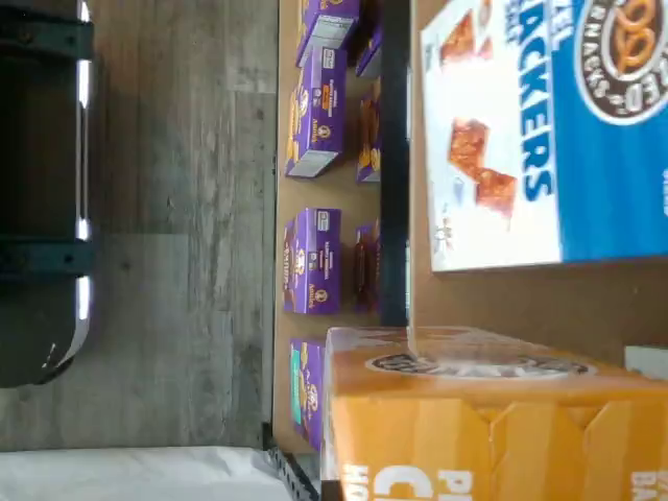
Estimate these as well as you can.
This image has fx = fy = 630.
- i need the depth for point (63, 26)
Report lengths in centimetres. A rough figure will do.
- The depth is 68 centimetres.
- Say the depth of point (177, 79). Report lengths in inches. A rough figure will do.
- Somewhere near 42 inches.
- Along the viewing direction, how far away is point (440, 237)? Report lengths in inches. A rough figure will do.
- I'd say 14 inches.
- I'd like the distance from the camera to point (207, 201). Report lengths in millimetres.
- 1060 millimetres from the camera.
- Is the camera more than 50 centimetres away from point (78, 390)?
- Yes
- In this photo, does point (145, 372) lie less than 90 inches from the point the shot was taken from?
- Yes
